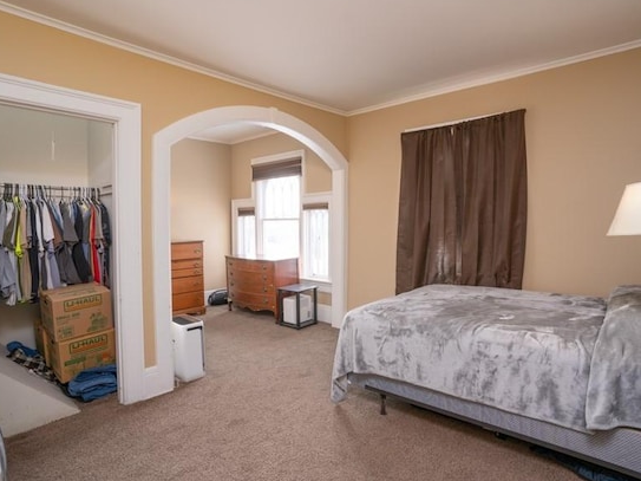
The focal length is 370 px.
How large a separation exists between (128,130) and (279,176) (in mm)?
2964

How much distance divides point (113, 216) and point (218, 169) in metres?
3.69

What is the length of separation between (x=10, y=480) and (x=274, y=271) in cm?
332

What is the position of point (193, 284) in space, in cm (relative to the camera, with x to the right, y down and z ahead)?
(-180, 62, 533)

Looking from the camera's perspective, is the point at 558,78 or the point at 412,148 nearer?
the point at 558,78

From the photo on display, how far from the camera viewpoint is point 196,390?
3.03 metres

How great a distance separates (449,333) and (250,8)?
7.74 ft

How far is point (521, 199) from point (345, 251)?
2.06 metres

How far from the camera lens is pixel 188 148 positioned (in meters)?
5.94

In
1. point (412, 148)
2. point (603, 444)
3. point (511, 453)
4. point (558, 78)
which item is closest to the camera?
point (603, 444)

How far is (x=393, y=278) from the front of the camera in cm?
430

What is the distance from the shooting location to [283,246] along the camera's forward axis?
229 inches

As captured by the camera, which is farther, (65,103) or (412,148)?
(412,148)

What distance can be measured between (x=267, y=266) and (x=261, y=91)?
91.0 inches

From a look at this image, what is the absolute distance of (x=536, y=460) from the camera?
2.02 meters

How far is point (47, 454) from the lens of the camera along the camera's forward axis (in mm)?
2226

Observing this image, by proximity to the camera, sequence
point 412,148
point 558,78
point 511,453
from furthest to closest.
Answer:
point 412,148 → point 558,78 → point 511,453

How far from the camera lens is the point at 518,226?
336 cm

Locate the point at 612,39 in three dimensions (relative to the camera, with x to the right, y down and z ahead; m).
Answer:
(2.20, -1.51, 2.76)

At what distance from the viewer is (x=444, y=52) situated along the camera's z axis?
3.00 meters

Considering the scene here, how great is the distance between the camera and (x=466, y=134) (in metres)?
3.62

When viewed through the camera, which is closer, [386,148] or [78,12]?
[78,12]

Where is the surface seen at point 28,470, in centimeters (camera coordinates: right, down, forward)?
(-159, 126, 207)
